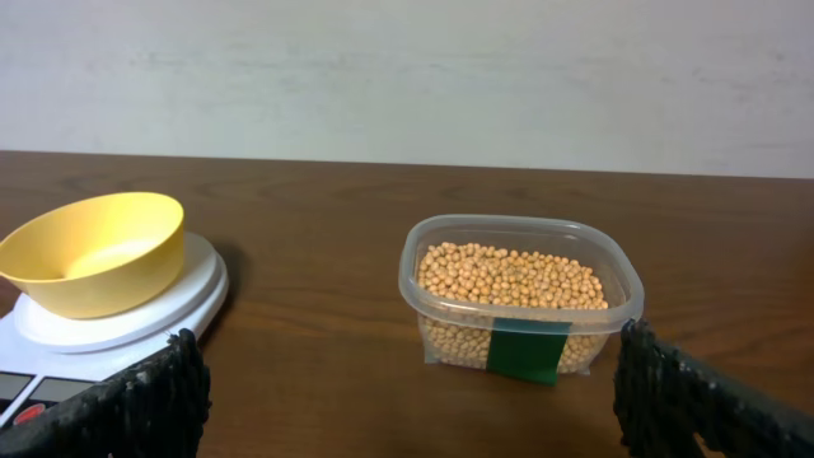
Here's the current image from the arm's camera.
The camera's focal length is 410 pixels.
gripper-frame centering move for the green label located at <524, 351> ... 3 inches to the right, 5 inches down
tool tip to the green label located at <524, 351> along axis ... 6 inches
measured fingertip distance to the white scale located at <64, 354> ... 12 inches
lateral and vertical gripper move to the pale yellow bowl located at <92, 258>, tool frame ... 10 inches to the left, 4 inches down
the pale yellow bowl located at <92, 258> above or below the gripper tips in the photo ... above
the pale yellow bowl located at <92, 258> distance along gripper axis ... 9 inches
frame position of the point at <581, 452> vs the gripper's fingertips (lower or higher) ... lower
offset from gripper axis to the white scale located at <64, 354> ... 9 inches to the left, 5 inches down
